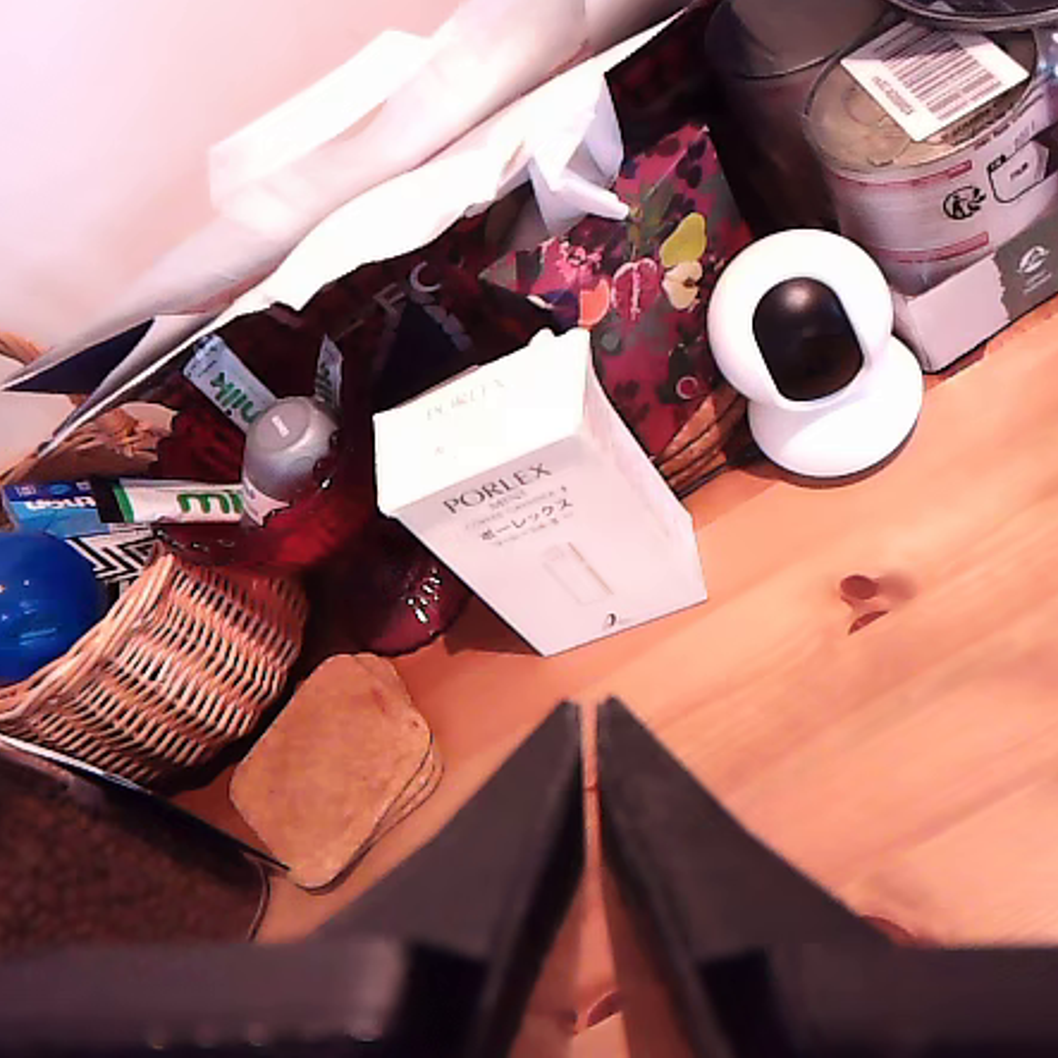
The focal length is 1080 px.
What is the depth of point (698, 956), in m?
0.076
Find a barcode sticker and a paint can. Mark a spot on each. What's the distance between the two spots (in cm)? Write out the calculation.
Barcode sticker: at (935, 75), depth ≈ 48.5 cm
Paint can: at (1013, 113), depth ≈ 47.2 cm
Gap in the image plane ≈ 3.7 cm
Depth gap = 48.5 − 47.2 = 1.3 cm
Total distance = √(gap in the image plane² + depth gap²) = √(3.7² + 1.3²) = 3.9 cm
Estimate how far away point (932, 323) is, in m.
0.518
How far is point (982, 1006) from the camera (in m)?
0.053
